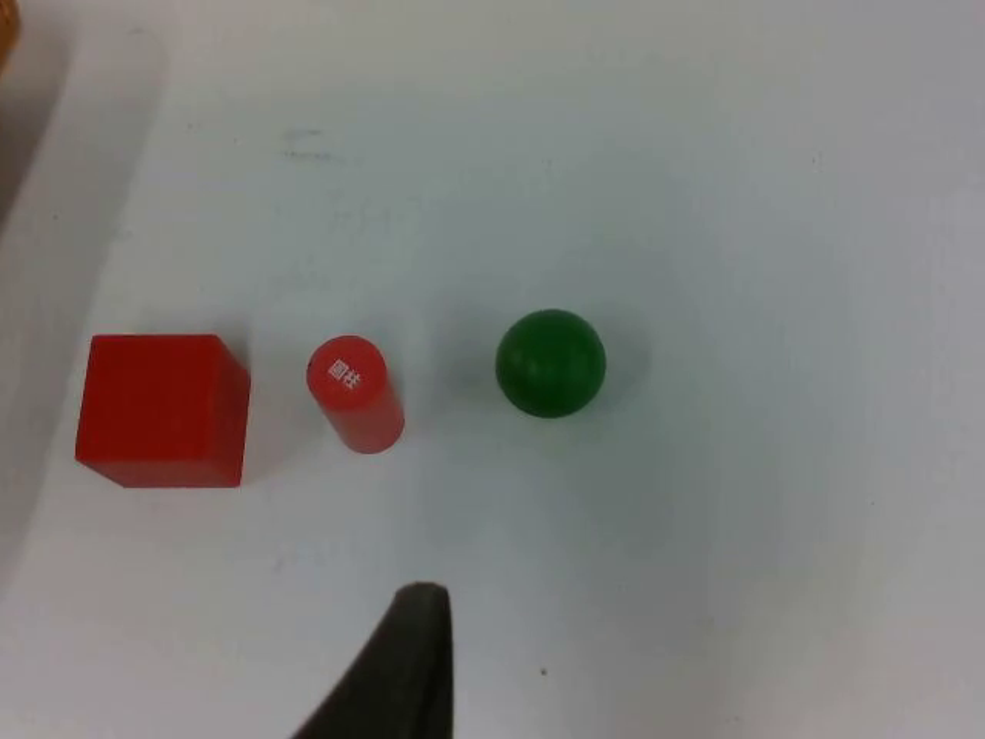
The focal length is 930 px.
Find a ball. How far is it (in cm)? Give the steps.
Pixel: (550, 362)
Edges: (496, 363), (605, 363)
Span in the image = 605 - 496 = 109 px
Actual span ≈ 4.4 cm
Depth = focal length · actual span / span in the image = 930 · 4.4 / 109 = 37.5 cm
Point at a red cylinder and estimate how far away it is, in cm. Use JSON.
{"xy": [356, 394], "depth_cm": 33.7}
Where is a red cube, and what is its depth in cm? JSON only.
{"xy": [163, 410], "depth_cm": 35.0}
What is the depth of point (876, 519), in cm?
37.8
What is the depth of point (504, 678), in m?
0.362
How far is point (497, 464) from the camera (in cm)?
39.0
